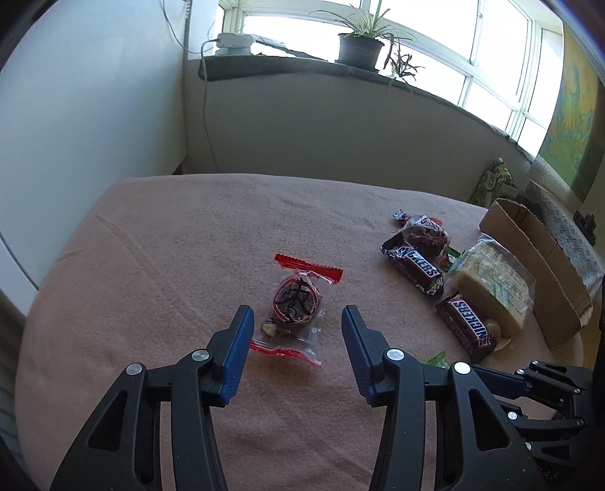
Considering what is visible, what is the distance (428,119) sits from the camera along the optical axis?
0.598 metres

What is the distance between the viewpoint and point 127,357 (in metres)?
0.123

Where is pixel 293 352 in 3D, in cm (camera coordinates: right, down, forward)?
(-0.3, 6.5, 14.0)

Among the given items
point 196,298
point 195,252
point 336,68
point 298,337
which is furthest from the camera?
point 336,68

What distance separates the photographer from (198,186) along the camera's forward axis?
0.283 meters

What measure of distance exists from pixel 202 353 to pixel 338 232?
20.0 centimetres

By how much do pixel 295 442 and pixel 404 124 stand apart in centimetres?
80.8

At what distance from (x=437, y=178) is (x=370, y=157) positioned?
1.052 ft

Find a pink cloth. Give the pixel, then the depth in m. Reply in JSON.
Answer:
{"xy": [181, 241], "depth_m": 0.212}

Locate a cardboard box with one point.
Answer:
(536, 257)

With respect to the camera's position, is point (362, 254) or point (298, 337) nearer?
point (298, 337)

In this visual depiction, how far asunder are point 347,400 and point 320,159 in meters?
0.683

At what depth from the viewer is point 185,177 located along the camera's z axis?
296 millimetres

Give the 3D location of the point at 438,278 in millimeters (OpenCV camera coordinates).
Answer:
(145, 28, 208)

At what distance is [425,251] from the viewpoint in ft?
0.777

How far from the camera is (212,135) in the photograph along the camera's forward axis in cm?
59.7

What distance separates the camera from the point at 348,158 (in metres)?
0.694

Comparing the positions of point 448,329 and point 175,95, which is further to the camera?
point 175,95

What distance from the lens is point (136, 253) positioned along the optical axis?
0.630 ft
